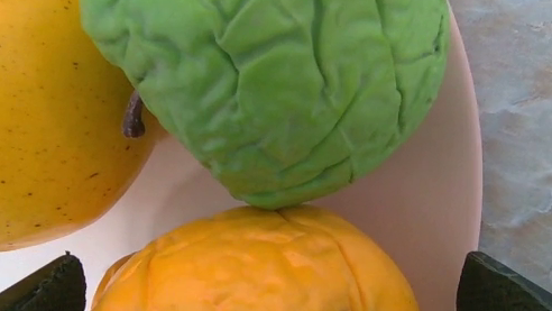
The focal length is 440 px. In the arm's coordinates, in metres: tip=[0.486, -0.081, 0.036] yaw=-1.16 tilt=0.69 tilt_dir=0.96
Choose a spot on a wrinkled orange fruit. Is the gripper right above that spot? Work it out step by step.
Wrinkled orange fruit: pixel (257, 305)
Where the gripper would land: (271, 278)
Offset right in the image ≈ 0.011 m (as if seen from straight overhead; perspective puts the point's pixel left of the landing spot)
Offset up in the image ≈ 0.004 m
Image right, in the arm's axes = (cos(yaw), sin(yaw)) = (cos(-1.16), sin(-1.16)) = (0.399, -0.917)
Image up, in the arm's axes = (-sin(yaw), cos(yaw)) = (0.917, 0.399)
Move = offset right × image right + offset up × image up = 0.011 × (0.399, -0.917) + 0.004 × (0.917, 0.399) = (0.008, -0.008) m
Target = tip + move = (0.486, -0.081) + (0.008, -0.008) = (0.494, -0.089) m
Distance to move = √(0.008² + (-0.008)²) = 0.011 m
Lined up (within 0.02 m)? 0.011 < 0.02, so yes
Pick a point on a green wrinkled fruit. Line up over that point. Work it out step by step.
Green wrinkled fruit: pixel (267, 12)
Where the gripper would land: (271, 278)
Offset right in the image ≈ 0.015 m
Offset up in the image ≈ 0.045 m
Image right, in the arm's axes = (cos(yaw), sin(yaw)) = (cos(-1.16), sin(-1.16)) = (0.399, -0.917)
Image up, in the arm's axes = (-sin(yaw), cos(yaw)) = (0.917, 0.399)
Move = offset right × image right + offset up × image up = 0.015 × (0.399, -0.917) + 0.045 × (0.917, 0.399) = (0.047, 0.004) m
Target = tip + move = (0.486, -0.081) + (0.047, 0.004) = (0.533, -0.077) m
Distance to move = √(0.047² + 0.004²) = 0.047 m
Lined up to begin with (within 0.02 m)? 0.047 ≥ 0.02, so no
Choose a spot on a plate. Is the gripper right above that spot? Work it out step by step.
Plate: pixel (435, 193)
Where the gripper would land: (271, 278)
Offset right in the image ≈ 0.033 m
Offset up in the image ≈ 0.017 m
Image right, in the arm's axes = (cos(yaw), sin(yaw)) = (cos(-1.16), sin(-1.16)) = (0.399, -0.917)
Image up, in the arm's axes = (-sin(yaw), cos(yaw)) = (0.917, 0.399)
Move = offset right × image right + offset up × image up = 0.033 × (0.399, -0.917) + 0.017 × (0.917, 0.399) = (0.029, -0.023) m
Target = tip + move = (0.486, -0.081) + (0.029, -0.023) = (0.515, -0.104) m
Distance to move = √(0.029² + (-0.023)²) = 0.037 m
Lined up (within 0.02 m)? 0.037 ≥ 0.02, so no
